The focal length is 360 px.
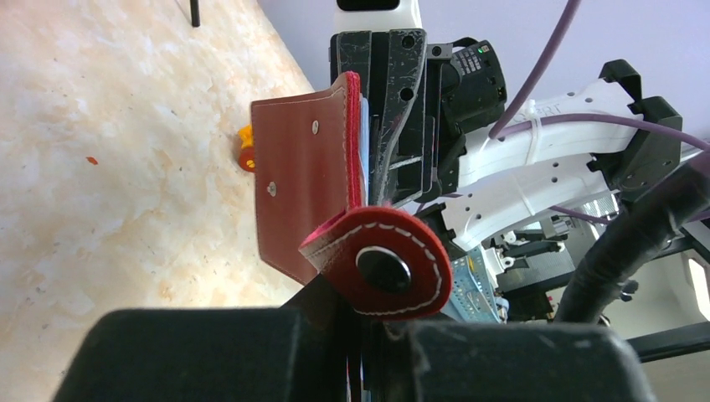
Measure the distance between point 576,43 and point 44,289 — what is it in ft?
2.584

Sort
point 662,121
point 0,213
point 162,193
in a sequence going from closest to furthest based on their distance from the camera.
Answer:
point 0,213 → point 162,193 → point 662,121

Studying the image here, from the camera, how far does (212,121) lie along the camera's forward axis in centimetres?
38.3

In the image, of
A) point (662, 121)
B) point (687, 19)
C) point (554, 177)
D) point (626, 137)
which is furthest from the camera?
point (687, 19)

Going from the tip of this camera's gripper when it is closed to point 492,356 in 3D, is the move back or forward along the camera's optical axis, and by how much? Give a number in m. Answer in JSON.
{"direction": "back", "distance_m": 0.111}

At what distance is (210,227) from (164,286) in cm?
7.4

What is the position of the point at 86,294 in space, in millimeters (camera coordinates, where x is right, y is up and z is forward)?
(-163, -56, 213)

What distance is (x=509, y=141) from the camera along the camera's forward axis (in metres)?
0.357

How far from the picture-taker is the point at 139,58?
0.325m

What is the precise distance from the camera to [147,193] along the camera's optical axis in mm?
277

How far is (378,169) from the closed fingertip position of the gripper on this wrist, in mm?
53

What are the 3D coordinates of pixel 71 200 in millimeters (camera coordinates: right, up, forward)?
(-183, 0, 226)

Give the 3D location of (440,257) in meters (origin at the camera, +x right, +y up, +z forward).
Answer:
(0.016, -0.012, 0.074)

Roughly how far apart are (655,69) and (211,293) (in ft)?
2.662

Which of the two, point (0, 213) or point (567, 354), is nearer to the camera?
point (567, 354)

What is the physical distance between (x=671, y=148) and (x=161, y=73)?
19.95 inches

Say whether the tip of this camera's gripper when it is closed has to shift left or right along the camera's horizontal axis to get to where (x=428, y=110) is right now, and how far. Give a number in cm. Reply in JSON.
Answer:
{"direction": "right", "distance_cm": 4.7}

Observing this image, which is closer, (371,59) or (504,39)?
(371,59)

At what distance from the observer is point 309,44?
2.272ft

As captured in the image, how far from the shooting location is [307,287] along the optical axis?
97 millimetres

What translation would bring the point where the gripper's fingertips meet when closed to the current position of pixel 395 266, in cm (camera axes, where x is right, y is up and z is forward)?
(0.7, 0.5, -7.2)

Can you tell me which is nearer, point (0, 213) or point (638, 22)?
point (0, 213)

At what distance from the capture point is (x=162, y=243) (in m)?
0.272

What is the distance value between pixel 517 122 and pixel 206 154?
12.32 inches

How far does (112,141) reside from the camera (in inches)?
10.56

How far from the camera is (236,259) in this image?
1.099ft

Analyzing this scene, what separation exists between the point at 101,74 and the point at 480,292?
2.801 ft
